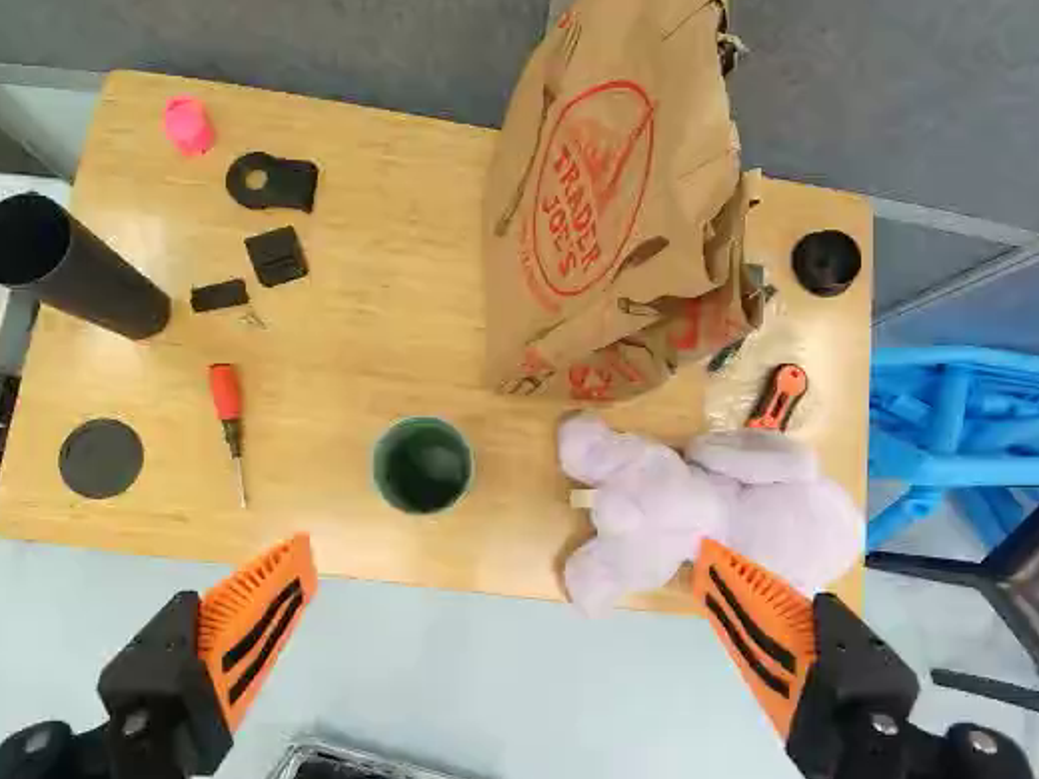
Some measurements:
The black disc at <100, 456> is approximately 3.8in in width.
